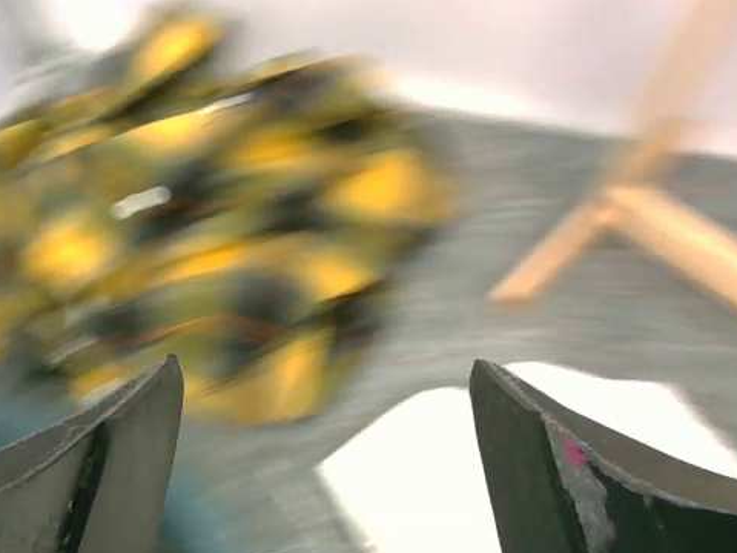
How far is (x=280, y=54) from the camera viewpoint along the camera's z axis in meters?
0.613

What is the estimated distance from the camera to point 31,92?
63.7cm

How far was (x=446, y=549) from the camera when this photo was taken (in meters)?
0.330

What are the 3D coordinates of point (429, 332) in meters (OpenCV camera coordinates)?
(0.045, 0.043, 0.457)

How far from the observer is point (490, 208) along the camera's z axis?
0.529 meters

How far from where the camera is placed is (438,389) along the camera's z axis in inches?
16.99

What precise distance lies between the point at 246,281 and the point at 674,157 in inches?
16.71

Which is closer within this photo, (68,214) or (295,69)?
(68,214)

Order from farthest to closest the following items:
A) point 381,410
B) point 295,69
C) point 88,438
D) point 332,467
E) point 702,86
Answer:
point 702,86
point 295,69
point 381,410
point 332,467
point 88,438

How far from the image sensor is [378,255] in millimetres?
449

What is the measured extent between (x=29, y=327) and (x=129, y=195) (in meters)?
0.108

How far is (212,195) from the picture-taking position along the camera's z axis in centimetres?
43.2

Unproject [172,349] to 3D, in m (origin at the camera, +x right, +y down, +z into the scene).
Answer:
(-0.120, 0.045, 0.359)

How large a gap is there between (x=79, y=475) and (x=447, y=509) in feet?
0.978

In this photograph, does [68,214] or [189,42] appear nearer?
[68,214]

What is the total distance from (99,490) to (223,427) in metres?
0.328

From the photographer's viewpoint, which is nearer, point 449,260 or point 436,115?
point 449,260

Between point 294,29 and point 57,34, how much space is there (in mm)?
284

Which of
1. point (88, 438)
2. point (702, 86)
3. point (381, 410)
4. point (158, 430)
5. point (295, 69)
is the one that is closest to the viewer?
point (88, 438)

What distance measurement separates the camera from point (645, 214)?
0.476 m

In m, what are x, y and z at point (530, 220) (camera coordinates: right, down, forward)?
(0.137, -0.047, 0.521)

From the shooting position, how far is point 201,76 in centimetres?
51.7

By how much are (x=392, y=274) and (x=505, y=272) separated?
0.301 ft
